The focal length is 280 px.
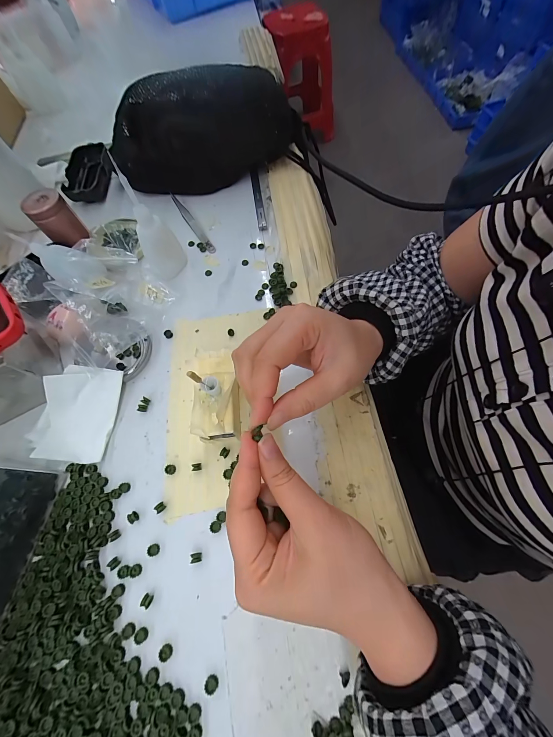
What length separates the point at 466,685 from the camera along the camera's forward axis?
12.7cm

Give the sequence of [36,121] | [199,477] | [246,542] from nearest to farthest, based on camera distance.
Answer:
[246,542], [199,477], [36,121]

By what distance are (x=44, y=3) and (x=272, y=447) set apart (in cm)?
96.8

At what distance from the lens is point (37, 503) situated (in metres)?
0.24

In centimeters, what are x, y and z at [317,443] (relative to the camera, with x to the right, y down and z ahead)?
(3.7, 6.9, 25.3)

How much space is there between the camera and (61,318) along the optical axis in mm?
301

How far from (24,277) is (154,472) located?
269mm

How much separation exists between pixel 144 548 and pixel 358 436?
0.670 feet

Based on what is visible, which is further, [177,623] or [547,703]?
[547,703]

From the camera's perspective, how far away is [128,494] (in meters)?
0.25

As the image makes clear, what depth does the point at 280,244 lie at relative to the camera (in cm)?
34.9

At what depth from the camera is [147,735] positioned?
18.2cm

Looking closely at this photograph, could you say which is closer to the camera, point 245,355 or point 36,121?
point 245,355

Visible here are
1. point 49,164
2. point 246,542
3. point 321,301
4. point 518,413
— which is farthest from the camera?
point 49,164

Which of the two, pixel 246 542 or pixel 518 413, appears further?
pixel 518 413

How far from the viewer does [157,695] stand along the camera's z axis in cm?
19.1

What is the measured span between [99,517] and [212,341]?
19.0cm

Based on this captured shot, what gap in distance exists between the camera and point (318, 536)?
14.6cm

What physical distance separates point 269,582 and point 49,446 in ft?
0.79

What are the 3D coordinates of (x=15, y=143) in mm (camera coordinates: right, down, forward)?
(-497, -429, 528)

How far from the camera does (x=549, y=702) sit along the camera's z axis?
71.4 cm

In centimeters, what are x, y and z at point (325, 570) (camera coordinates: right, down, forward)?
(2.5, 10.2, 13.9)

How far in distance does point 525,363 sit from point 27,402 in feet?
1.44
